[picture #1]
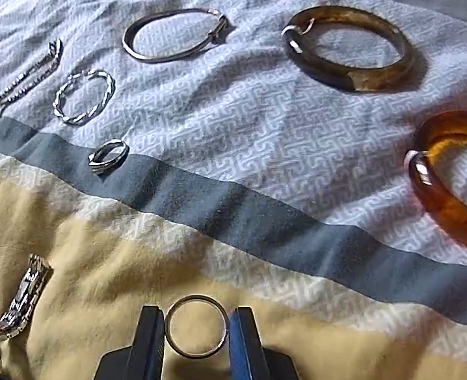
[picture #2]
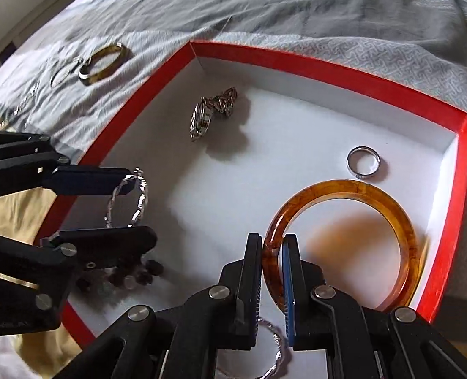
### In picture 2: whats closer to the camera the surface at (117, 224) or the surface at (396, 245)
The surface at (117, 224) and the surface at (396, 245) differ in depth, and the closer of them is the surface at (396, 245).

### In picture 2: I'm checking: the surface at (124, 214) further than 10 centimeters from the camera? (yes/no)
Yes

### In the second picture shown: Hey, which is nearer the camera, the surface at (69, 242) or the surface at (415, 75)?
Of the surface at (69, 242) and the surface at (415, 75), the one in front from the camera's view is the surface at (69, 242).

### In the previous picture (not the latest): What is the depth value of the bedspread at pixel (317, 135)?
From the lens, the bedspread at pixel (317, 135) is about 17.5 centimeters away.

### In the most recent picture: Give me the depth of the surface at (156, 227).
The surface at (156, 227) appears at a camera distance of 16.0 centimeters.

